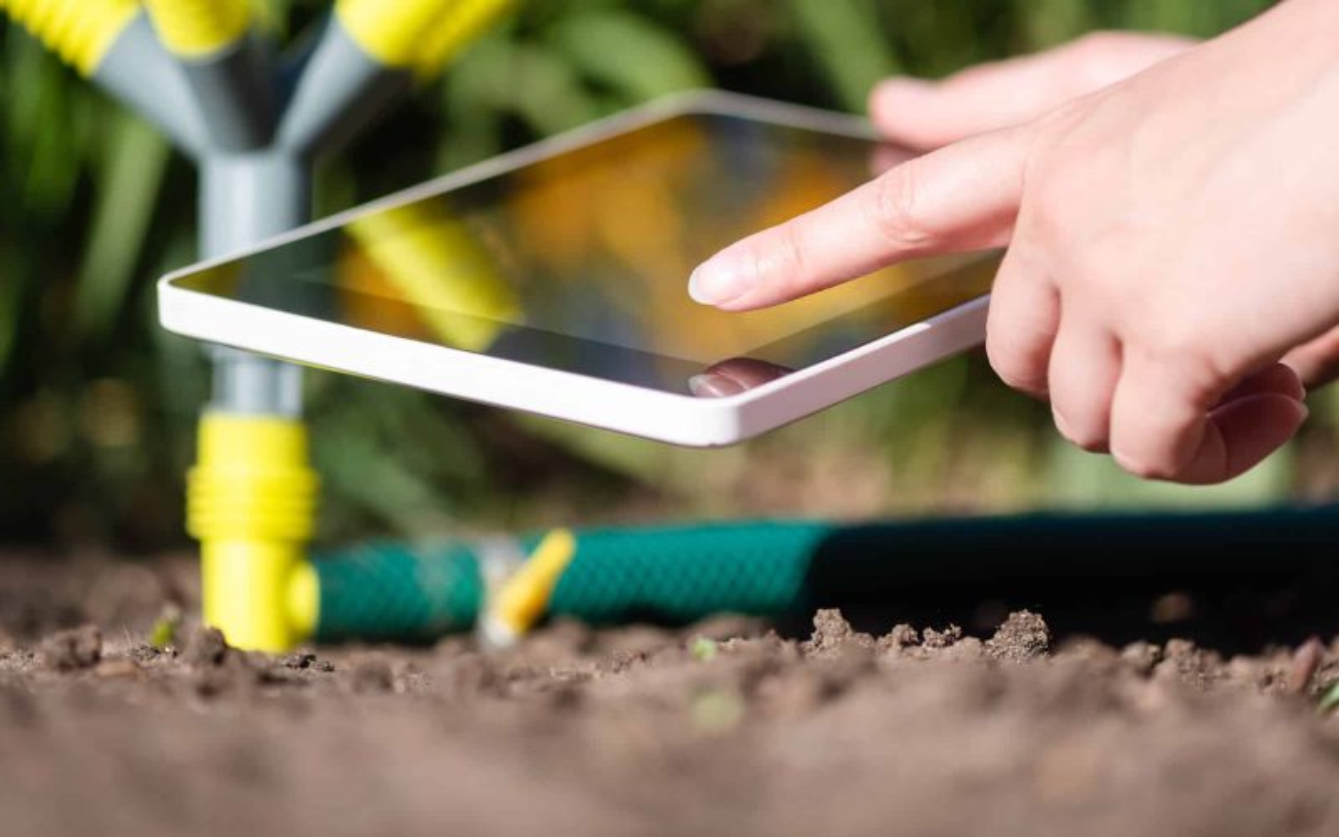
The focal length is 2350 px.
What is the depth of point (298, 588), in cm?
57.1
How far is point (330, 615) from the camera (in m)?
0.58
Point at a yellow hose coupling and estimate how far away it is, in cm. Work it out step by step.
Position in the image: (255, 528)
Edge pixels: (245, 415), (265, 650)
Size in pixels = √((265 − 245)² + (650 − 415)²) = 236 px
Physical size ≈ 5.5 cm
Depth = focal length × physical size ÷ size in pixels = 2350 × 5.5 ÷ 236 = 54.8 cm
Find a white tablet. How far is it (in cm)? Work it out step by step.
Position in the image: (595, 280)
Edge pixels: (159, 293), (990, 267)
Size in pixels = √((990 − 159)² + (293 − 267)²) = 831 px
Physical size ≈ 18.1 cm
Depth = focal length × physical size ÷ size in pixels = 2350 × 18.1 ÷ 831 = 51.2 cm
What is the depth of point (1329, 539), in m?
0.64
